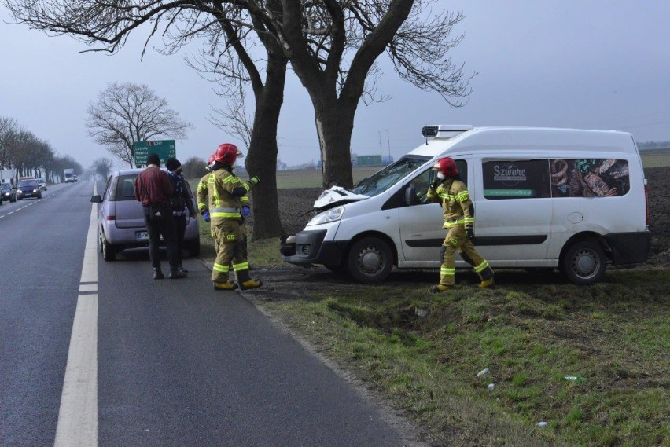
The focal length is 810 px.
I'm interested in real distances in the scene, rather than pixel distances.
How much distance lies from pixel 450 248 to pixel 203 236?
11.8 metres

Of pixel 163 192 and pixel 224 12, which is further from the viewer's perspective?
pixel 224 12

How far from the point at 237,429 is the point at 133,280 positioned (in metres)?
7.67

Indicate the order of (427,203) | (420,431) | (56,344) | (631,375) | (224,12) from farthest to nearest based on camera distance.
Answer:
1. (224,12)
2. (427,203)
3. (56,344)
4. (631,375)
5. (420,431)

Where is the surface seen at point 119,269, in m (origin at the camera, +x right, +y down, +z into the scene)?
(-3.68, 0.79, 13.76)

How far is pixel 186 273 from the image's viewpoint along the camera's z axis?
491 inches

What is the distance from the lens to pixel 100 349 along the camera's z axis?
729 cm

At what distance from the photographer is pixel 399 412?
535 centimetres

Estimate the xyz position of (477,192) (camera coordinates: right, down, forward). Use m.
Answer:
(1.94, -0.43, 10.98)

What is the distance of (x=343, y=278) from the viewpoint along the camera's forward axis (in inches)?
459

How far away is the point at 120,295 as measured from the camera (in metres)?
10.6

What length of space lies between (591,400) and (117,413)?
3.32 meters

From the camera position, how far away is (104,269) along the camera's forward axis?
14.0 meters

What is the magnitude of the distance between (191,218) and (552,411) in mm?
10519

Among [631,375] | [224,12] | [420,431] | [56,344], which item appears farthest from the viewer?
[224,12]

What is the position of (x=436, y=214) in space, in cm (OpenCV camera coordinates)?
(139, -13, 1098)

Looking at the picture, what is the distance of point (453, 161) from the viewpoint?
34.0 feet

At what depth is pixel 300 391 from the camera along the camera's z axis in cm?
586

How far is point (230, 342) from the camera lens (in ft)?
24.6

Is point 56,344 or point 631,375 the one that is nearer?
point 631,375

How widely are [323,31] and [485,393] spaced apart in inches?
405

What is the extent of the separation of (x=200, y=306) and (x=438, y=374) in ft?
12.3

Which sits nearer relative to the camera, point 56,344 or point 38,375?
point 38,375
